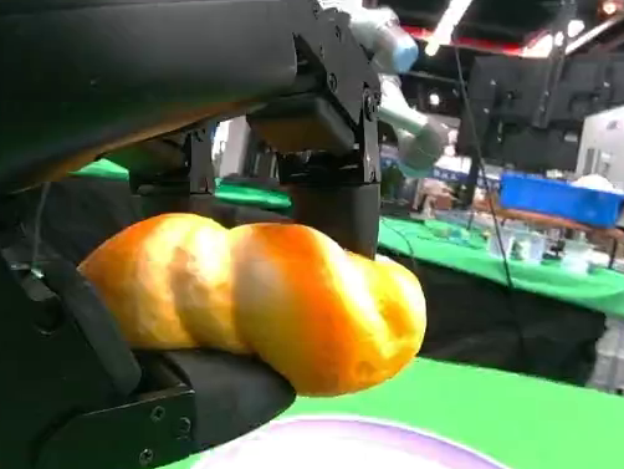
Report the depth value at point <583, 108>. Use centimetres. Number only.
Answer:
220.1
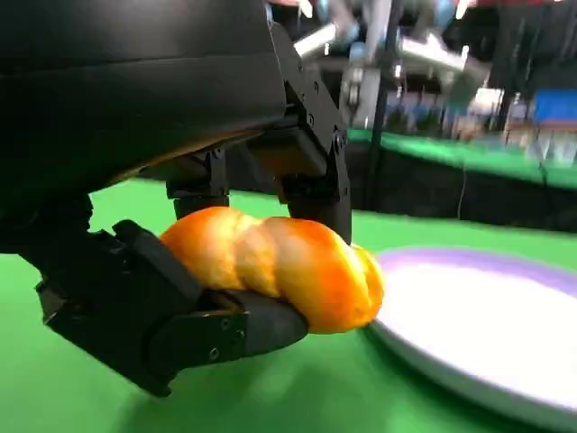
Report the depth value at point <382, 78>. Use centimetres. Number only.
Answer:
90.1
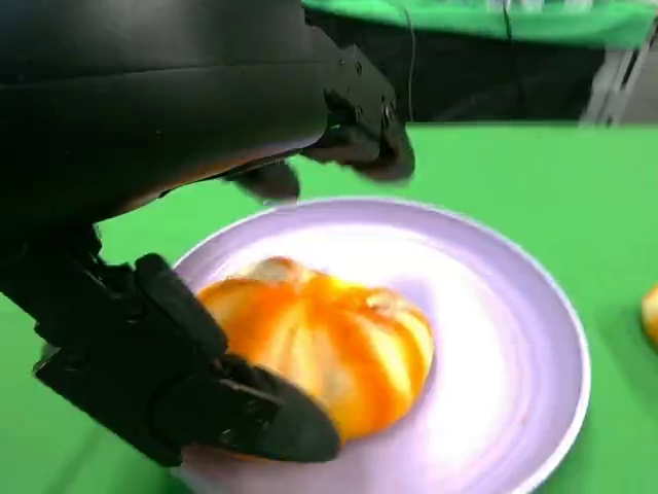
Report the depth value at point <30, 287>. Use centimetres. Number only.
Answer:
7.1
